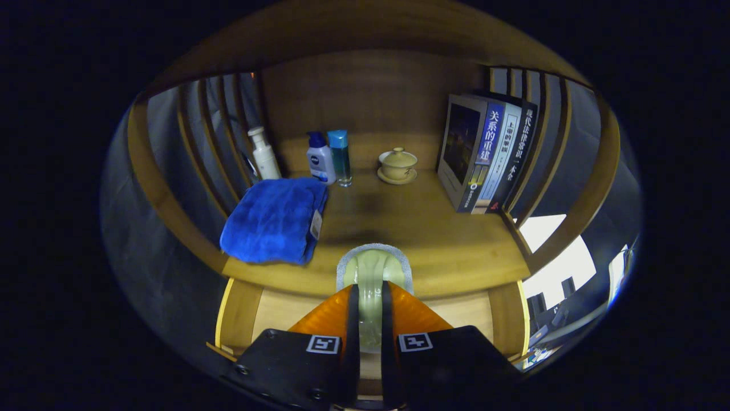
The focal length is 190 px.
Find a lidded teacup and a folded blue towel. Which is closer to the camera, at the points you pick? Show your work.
Lidded teacup: pixel (398, 166), depth ~ 37.1 cm
Folded blue towel: pixel (273, 220), depth ~ 26.6 cm
Depths: 26.6 < 37.1
Closer to the camera: folded blue towel
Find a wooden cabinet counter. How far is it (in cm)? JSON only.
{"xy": [434, 228], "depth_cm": 31.9}
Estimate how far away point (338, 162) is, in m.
0.381
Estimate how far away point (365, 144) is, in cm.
43.3
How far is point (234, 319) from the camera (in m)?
0.221
